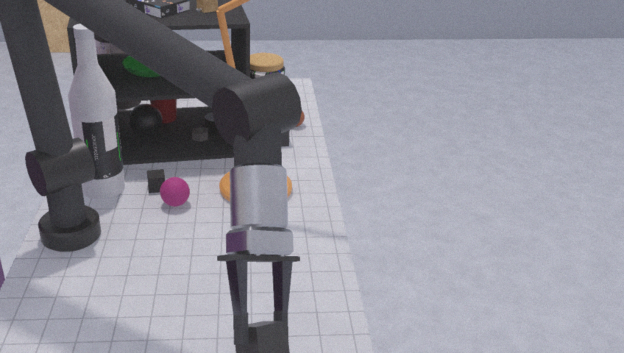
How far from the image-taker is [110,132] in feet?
3.765

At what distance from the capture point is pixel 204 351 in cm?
88.8

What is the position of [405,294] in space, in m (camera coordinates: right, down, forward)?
(0.316, 0.398, 2.279)

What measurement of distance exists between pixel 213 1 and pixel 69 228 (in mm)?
499

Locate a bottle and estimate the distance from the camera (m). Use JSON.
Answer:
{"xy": [96, 119], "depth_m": 1.120}

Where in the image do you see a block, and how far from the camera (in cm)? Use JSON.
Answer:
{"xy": [155, 180], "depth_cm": 121.0}

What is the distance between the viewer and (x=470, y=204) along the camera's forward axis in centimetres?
279.4

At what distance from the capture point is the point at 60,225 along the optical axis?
3.453 feet

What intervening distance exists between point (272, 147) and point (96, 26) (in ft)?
0.936

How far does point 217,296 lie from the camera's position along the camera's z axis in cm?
98.6

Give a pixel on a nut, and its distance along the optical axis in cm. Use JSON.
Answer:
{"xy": [200, 134], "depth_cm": 137.7}

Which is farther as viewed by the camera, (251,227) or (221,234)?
(221,234)

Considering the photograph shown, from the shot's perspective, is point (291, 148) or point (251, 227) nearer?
point (251, 227)

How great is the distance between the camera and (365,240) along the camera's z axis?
8.340 ft

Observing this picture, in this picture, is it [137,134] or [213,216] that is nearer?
[213,216]

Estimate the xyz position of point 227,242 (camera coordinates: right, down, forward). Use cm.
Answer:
(-9.4, 7.3, 74.8)

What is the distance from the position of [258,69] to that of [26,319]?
0.691 meters

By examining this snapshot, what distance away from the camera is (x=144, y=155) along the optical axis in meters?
1.324

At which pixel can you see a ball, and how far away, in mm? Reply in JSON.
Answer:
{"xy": [174, 191], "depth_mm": 1154}

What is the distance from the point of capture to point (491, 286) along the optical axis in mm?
2337

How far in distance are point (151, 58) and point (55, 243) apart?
0.400m
